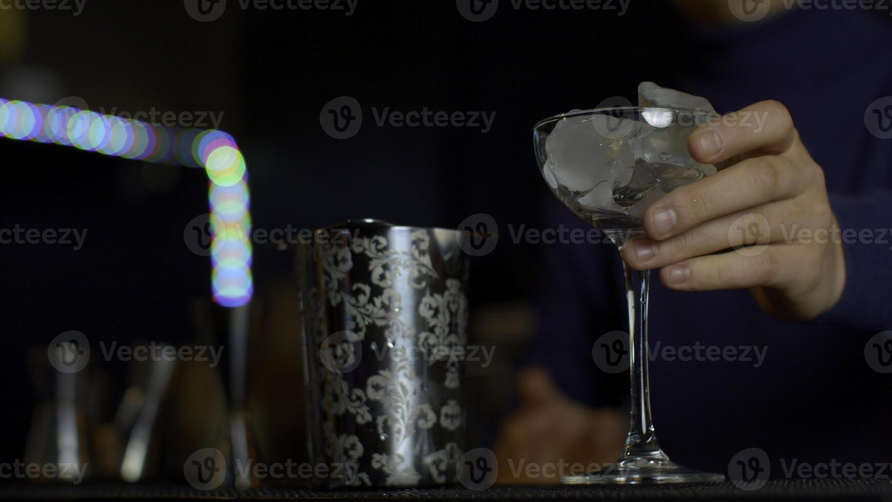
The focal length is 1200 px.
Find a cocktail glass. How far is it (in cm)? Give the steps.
Location: (616, 206)
Edges: (614, 109), (649, 481)
Apparent span = √((649 - 614)² + (481 - 109)²) = 374 px
Actual span ≈ 17.5 cm
Distance = focal length · actual span / apparent span = 1200 · 17.5 / 374 = 56.1 cm
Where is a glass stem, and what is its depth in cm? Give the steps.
Location: (639, 373)
Edges: (636, 271), (643, 458)
Apparent span = √((643 - 636)² + (458 - 271)²) = 187 px
Actual span ≈ 8.8 cm
Distance = focal length · actual span / apparent span = 1200 · 8.8 / 187 = 56.5 cm
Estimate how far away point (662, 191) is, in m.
0.57
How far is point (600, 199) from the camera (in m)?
0.57
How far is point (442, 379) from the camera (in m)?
0.58
